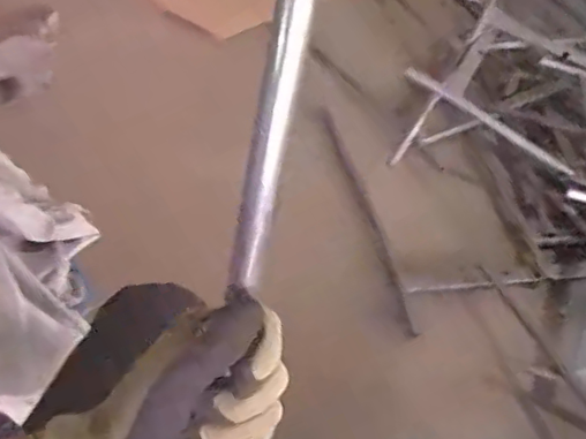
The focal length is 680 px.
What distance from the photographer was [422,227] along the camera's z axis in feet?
4.543

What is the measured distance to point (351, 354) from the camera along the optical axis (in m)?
1.290

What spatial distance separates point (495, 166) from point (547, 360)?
486 mm

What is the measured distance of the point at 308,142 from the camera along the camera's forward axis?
1.363 metres

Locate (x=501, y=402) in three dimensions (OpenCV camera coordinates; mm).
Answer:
(352, 310, 1165)

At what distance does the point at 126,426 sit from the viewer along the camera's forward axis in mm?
373

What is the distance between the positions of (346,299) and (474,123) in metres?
0.484

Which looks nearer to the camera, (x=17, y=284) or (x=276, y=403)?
(x=276, y=403)

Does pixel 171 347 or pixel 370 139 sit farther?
pixel 370 139

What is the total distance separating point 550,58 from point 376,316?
0.723 m

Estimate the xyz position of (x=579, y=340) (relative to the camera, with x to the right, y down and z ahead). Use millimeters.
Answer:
(510, 215, 1230)

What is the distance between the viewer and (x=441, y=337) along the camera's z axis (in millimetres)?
1239

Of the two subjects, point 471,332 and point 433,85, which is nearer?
point 471,332

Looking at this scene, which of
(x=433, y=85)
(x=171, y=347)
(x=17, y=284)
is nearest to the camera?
(x=171, y=347)

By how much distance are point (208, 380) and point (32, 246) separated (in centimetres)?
77.8

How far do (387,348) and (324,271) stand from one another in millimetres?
186

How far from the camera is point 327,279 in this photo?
131.6 cm

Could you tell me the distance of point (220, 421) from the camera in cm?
36.4

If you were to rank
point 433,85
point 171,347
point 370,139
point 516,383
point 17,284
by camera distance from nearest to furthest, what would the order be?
point 171,347 → point 17,284 → point 516,383 → point 433,85 → point 370,139

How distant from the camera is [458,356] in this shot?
122.1 centimetres

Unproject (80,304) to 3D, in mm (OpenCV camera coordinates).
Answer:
(-327, 131, 1030)

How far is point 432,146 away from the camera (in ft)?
4.822

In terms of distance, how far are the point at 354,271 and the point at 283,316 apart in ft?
0.538
